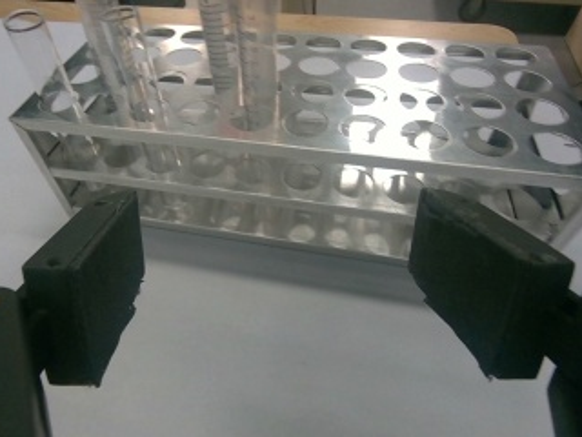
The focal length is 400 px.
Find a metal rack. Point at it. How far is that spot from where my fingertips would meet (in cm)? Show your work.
Where the fingertips would meet: pixel (280, 248), depth ≈ 11.2 cm
Metal rack: pixel (411, 113), depth ≈ 16.3 cm
Ahead = object depth − fingertip depth = 16.3 − 11.2 = 5.1 cm
Right of the fingertips ≈ 5.9 cm
Down from the fingertips ≈ -5.2 cm
Total distance = √(ahead² + right² + down²) = √(5.1² + 5.9² + (-5.2)²) = 9.4 cm
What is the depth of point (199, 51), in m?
0.209
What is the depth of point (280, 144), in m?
0.155
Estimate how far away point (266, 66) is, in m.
0.165
